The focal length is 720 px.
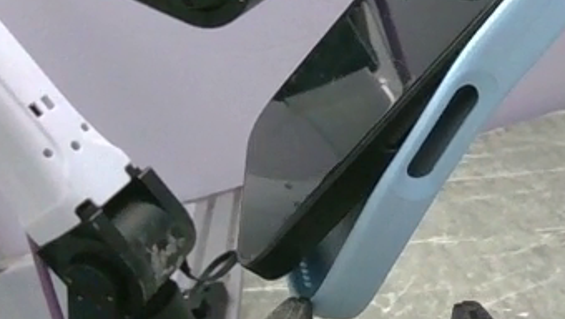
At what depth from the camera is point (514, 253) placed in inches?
21.09

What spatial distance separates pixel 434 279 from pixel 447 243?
0.050 metres

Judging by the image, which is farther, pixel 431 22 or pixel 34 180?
pixel 34 180

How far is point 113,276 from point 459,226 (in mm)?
288

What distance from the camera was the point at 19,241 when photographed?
0.810 metres

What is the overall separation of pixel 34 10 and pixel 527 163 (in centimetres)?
48.5

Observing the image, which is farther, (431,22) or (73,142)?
(73,142)

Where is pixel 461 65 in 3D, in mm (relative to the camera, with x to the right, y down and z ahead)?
(29, -15, 117)

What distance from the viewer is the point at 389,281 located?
559mm

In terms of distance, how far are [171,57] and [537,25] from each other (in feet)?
2.177

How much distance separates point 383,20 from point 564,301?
37.6cm

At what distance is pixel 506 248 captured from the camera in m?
0.546

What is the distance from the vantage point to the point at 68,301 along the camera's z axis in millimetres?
475

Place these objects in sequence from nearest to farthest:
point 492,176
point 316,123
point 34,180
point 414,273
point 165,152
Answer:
point 316,123
point 34,180
point 414,273
point 492,176
point 165,152

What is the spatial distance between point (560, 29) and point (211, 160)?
0.700 m

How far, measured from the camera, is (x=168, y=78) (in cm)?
76.5

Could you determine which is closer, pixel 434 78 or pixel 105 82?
pixel 434 78

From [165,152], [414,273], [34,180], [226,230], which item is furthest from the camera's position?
[165,152]

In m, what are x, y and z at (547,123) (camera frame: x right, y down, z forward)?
(0.273, -0.038, 0.717)

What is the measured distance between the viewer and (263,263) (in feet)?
0.468

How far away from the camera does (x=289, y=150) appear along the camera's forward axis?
16.1 centimetres

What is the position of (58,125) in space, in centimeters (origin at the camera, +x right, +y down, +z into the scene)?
(-13.2, -1.9, 47.1)

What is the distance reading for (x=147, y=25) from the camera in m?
0.743
